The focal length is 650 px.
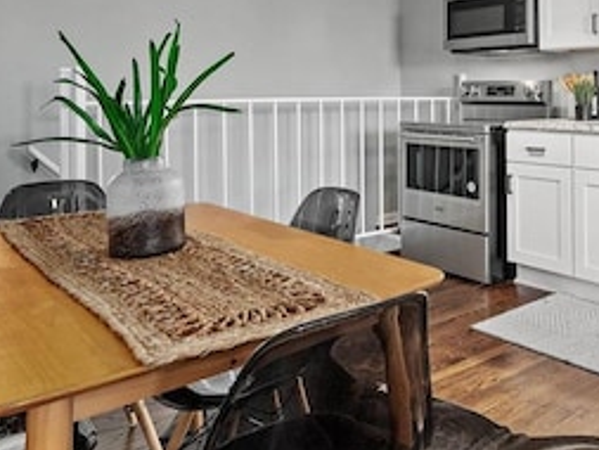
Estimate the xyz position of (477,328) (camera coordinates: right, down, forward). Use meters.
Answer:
(0.85, 0.48, 3.04)

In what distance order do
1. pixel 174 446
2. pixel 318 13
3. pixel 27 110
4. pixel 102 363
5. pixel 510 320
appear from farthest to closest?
1. pixel 318 13
2. pixel 27 110
3. pixel 510 320
4. pixel 174 446
5. pixel 102 363

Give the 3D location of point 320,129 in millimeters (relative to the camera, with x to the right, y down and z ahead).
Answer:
(167, -661, 4478)

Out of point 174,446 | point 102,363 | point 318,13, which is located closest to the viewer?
point 102,363

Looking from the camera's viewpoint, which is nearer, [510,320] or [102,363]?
[102,363]

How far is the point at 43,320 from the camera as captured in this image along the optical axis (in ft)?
4.24

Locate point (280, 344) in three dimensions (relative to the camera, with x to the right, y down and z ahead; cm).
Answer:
(-1, 14, 85)

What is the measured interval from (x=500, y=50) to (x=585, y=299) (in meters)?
1.72

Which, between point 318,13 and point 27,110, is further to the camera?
point 318,13

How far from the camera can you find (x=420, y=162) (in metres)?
4.07

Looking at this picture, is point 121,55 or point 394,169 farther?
point 394,169

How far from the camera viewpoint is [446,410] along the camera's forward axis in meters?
2.33

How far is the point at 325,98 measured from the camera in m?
4.61

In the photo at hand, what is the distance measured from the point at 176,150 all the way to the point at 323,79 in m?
1.15

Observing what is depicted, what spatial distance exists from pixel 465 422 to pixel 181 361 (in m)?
1.42

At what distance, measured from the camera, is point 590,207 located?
3065 millimetres

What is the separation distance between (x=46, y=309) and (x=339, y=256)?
1.95 feet

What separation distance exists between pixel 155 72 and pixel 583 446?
1.66 metres

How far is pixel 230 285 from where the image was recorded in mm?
1403

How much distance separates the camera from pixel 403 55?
4.97 meters

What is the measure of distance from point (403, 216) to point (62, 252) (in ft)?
9.10

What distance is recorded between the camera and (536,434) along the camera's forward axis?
2.10m

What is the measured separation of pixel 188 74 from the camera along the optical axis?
4.22 metres
